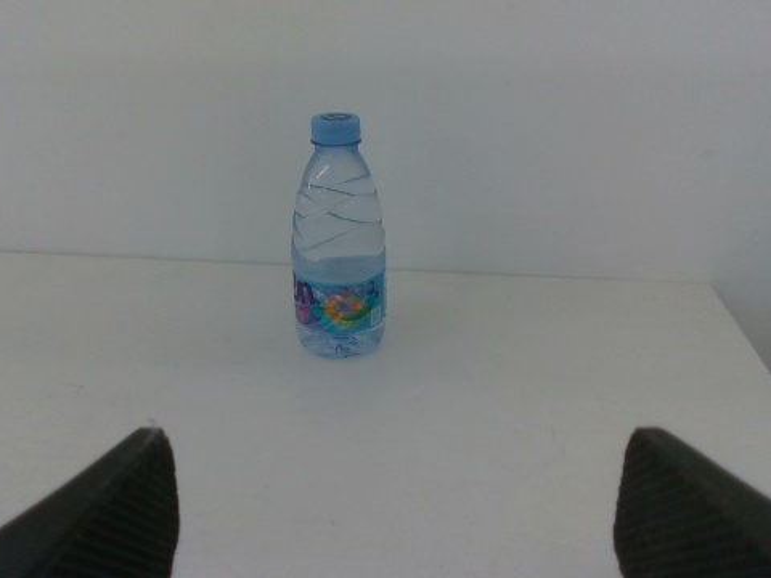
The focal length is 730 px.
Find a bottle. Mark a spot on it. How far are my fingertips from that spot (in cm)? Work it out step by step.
Where the fingertips would meet: pixel (400, 482), depth ≈ 11.9 cm
Bottle: pixel (336, 219), depth ≈ 46.1 cm
Forward = object depth - fingertip depth = 46.1 - 11.9 = 34.2 cm
Right of the fingertips ≈ -2.2 cm
Down from the fingertips ≈ -7.6 cm
Straight-line distance = √(forward² + right² + down²) = √(34.2² + (-2.2)² + (-7.6)²) = 35.1 cm
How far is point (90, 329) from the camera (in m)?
0.547
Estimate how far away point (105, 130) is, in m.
0.632
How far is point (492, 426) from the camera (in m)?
0.443
